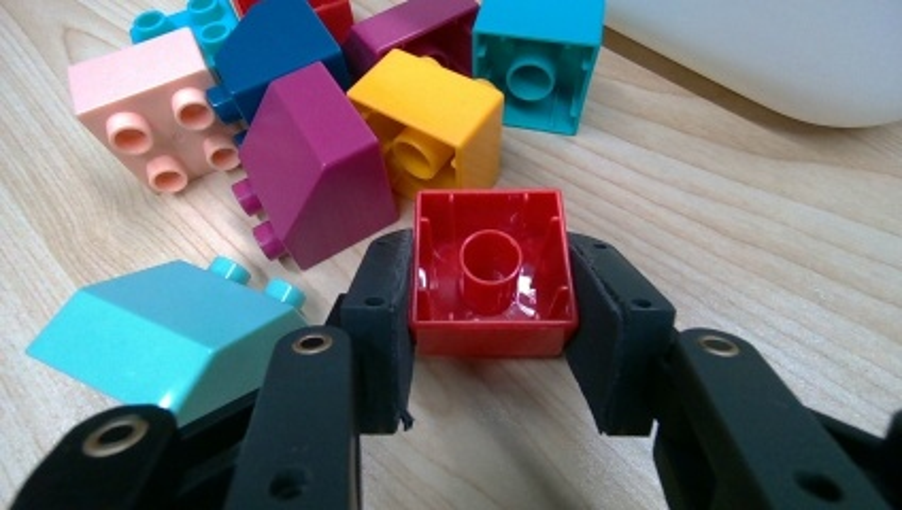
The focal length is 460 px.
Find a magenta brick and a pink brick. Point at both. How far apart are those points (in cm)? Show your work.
Magenta brick: at (318, 185), depth ≈ 9.8 cm
Pink brick: at (137, 88), depth ≈ 11.0 cm
Offset in the image plane ≈ 5.3 cm
Depth offset = 11.0 - 9.8 = 1.2 cm
Distance = √(offset in the image plane² + depth offset²) = √(5.3² + 1.2²) = 5.4 cm
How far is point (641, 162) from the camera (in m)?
0.132
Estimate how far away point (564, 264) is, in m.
0.086
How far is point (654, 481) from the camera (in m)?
0.093
